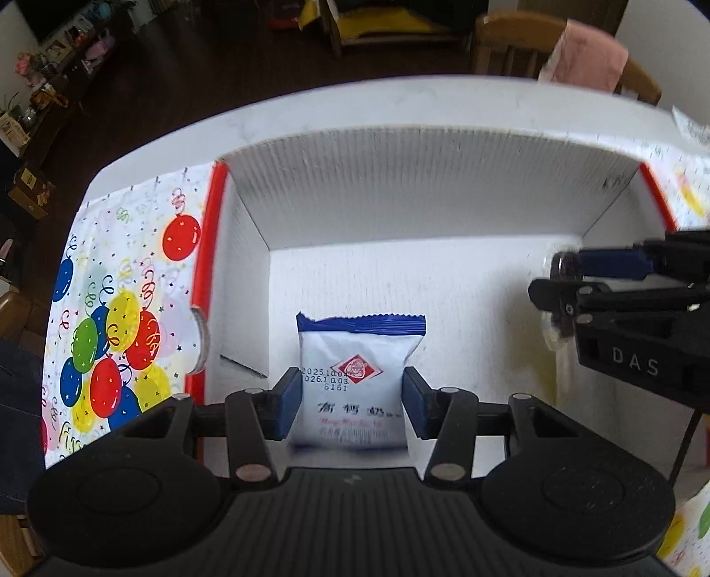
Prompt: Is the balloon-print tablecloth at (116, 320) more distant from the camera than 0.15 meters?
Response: Yes

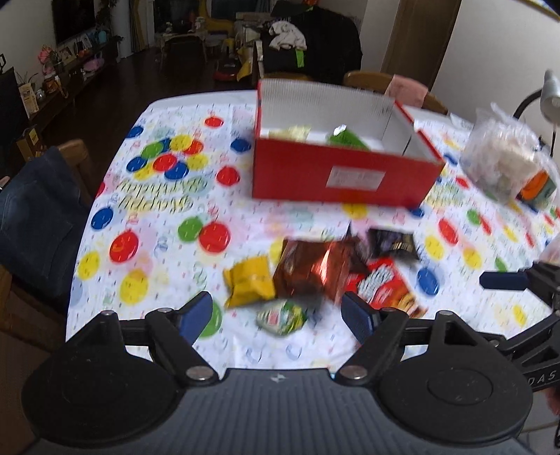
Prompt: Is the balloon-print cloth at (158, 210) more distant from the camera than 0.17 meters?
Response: Yes

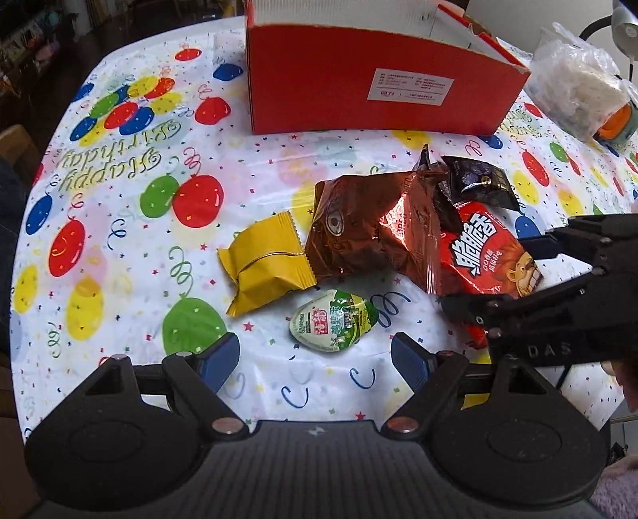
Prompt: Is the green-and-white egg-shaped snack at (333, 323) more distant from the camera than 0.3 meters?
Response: No

